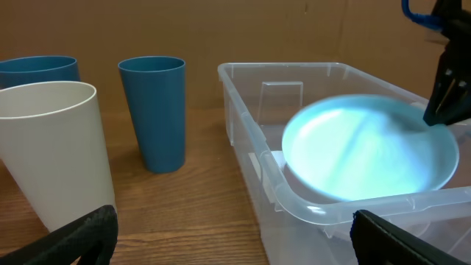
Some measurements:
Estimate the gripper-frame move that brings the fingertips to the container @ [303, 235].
2.0in to the right, 2.9in down and 2.2in forward
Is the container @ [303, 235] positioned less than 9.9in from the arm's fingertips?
yes
